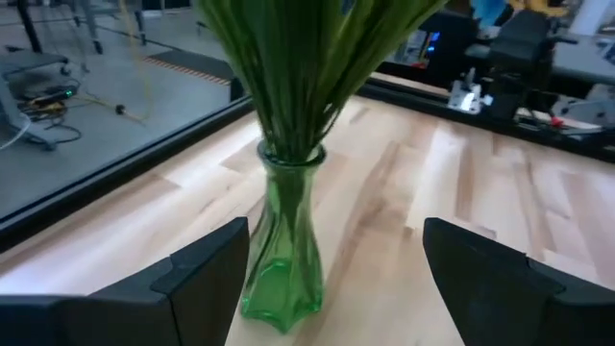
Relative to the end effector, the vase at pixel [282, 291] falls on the left.
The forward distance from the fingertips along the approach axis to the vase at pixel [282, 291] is 2.7 in.
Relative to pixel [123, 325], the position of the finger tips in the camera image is higher.
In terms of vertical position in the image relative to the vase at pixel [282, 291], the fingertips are further up.
